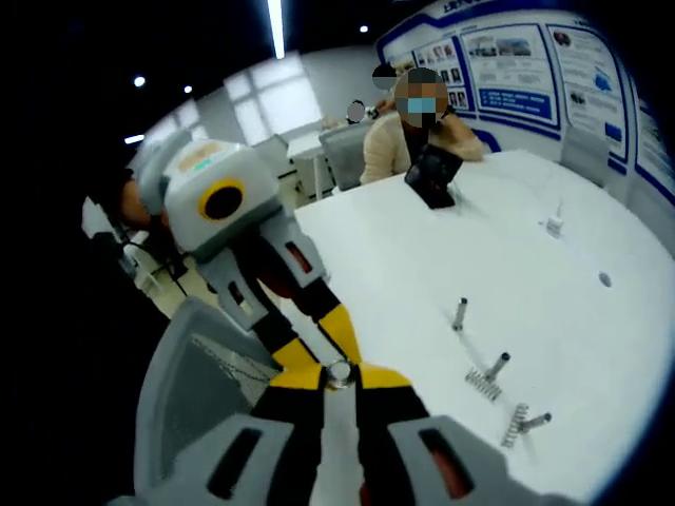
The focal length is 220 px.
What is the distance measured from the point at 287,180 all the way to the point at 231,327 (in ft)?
13.674

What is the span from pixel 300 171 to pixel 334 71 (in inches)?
107.79

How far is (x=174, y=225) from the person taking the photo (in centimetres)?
9.6

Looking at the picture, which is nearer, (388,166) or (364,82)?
(388,166)

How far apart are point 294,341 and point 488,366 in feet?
0.784

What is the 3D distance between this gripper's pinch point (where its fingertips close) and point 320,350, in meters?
0.192

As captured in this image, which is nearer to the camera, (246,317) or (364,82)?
(246,317)

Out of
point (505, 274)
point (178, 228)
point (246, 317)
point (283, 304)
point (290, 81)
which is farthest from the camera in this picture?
point (290, 81)

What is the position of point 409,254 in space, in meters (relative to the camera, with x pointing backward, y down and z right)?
(-0.405, -0.012, 0.130)

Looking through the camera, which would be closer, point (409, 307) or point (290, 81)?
point (409, 307)

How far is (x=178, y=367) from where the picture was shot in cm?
18.8

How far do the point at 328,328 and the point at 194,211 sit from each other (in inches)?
4.09

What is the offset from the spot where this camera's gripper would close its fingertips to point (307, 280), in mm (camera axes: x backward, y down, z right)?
(-16, -49, -26)

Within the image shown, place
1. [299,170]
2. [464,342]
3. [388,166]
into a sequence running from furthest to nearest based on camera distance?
[299,170]
[388,166]
[464,342]

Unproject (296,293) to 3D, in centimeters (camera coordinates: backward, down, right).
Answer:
(-14.3, 2.1, -2.9)

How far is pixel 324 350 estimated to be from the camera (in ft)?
0.984

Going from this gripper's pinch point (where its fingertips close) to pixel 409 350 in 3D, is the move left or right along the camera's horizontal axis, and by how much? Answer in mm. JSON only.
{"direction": "right", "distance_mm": 86}

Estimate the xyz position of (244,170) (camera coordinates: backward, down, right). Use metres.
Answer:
(-0.098, -0.046, -0.049)

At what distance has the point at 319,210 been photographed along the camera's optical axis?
0.669m

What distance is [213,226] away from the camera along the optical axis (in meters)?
0.111

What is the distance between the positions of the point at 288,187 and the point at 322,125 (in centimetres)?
134.1

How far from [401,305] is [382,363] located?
0.098m

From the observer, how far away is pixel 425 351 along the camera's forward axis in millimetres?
255

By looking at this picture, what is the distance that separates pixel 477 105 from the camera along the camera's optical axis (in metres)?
1.795

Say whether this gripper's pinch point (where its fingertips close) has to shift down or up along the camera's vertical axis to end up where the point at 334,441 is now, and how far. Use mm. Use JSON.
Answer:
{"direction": "down", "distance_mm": 147}

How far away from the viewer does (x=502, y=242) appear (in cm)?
34.9

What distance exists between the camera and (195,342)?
0.227 meters
